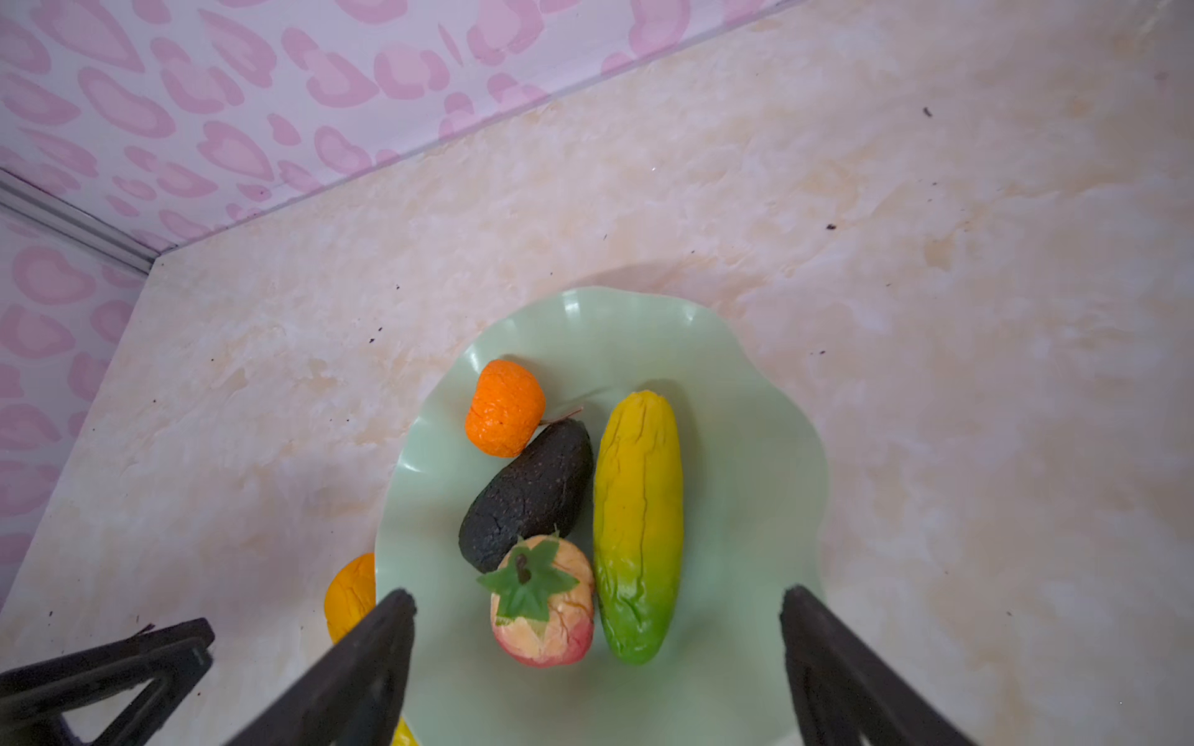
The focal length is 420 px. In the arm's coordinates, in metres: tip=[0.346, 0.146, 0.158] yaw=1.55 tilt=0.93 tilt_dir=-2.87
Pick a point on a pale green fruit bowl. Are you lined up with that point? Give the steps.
Pale green fruit bowl: pixel (744, 452)
Where the gripper would land if lowered straight down: (677, 589)
Error right in the picture ≈ 0.037 m
Error up in the picture ≈ 0.056 m
Picture right, in the arm's axes = (cos(yaw), sin(yaw)) = (cos(1.55), sin(1.55)) = (0.021, 1.000)
Picture up, in the arm's axes = (-sin(yaw), cos(yaw)) = (-1.000, 0.021)
Move = error right * picture right + error up * picture up = 0.037 * (0.021, 1.000) + 0.056 * (-1.000, 0.021) = (-0.055, 0.038) m
Target = tip + move = (0.346, 0.146) + (-0.055, 0.038) = (0.291, 0.184) m
Distance to move = sqrt((-0.055)^2 + 0.038^2) = 0.067 m
Lined up (within 0.02 m)? 0.067 >= 0.02, so no
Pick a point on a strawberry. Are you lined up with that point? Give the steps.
Strawberry: pixel (546, 607)
Where the gripper would land if lowered straight down: (677, 589)
Error right in the picture ≈ -0.051 m
Error up in the picture ≈ -0.006 m
Picture right, in the arm's axes = (cos(yaw), sin(yaw)) = (cos(1.55), sin(1.55)) = (0.021, 1.000)
Picture up, in the arm's axes = (-sin(yaw), cos(yaw)) = (-1.000, 0.021)
Move = error right * picture right + error up * picture up = -0.051 * (0.021, 1.000) + (-0.006) * (-1.000, 0.021) = (0.005, -0.051) m
Target = tip + move = (0.346, 0.146) + (0.005, -0.051) = (0.351, 0.095) m
Distance to move = sqrt(0.005^2 + (-0.051)^2) = 0.051 m
Lined up (within 0.02 m)? 0.051 >= 0.02, so no
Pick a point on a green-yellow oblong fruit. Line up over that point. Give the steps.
Green-yellow oblong fruit: pixel (638, 523)
Where the gripper would land if lowered straight down: (677, 589)
Error right in the picture ≈ -0.014 m
Error up in the picture ≈ 0.027 m
Picture right, in the arm's axes = (cos(yaw), sin(yaw)) = (cos(1.55), sin(1.55)) = (0.021, 1.000)
Picture up, in the arm's axes = (-sin(yaw), cos(yaw)) = (-1.000, 0.021)
Move = error right * picture right + error up * picture up = -0.014 * (0.021, 1.000) + 0.027 * (-1.000, 0.021) = (-0.027, -0.013) m
Target = tip + move = (0.346, 0.146) + (-0.027, -0.013) = (0.319, 0.133) m
Distance to move = sqrt((-0.027)^2 + (-0.013)^2) = 0.030 m
Lined up before moving (within 0.02 m)? 0.030 >= 0.02, so no
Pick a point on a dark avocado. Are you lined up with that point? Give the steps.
Dark avocado: pixel (529, 495)
Where the gripper would land if lowered straight down: (677, 589)
Error right in the picture ≈ -0.071 m
Error up in the picture ≈ 0.042 m
Picture right, in the arm's axes = (cos(yaw), sin(yaw)) = (cos(1.55), sin(1.55)) = (0.021, 1.000)
Picture up, in the arm's axes = (-sin(yaw), cos(yaw)) = (-1.000, 0.021)
Move = error right * picture right + error up * picture up = -0.071 * (0.021, 1.000) + 0.042 * (-1.000, 0.021) = (-0.043, -0.070) m
Target = tip + move = (0.346, 0.146) + (-0.043, -0.070) = (0.303, 0.076) m
Distance to move = sqrt((-0.043)^2 + (-0.070)^2) = 0.082 m
Lined up (within 0.02 m)? 0.082 >= 0.02, so no
